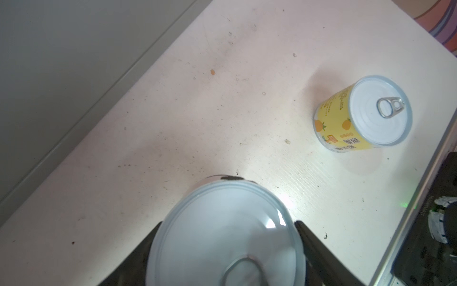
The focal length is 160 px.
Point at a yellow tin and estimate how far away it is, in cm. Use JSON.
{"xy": [364, 118], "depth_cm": 16.9}
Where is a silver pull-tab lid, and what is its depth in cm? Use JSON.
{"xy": [391, 105], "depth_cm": 17.5}
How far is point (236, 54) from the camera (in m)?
0.230
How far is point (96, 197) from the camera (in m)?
0.183
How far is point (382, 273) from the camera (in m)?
0.206
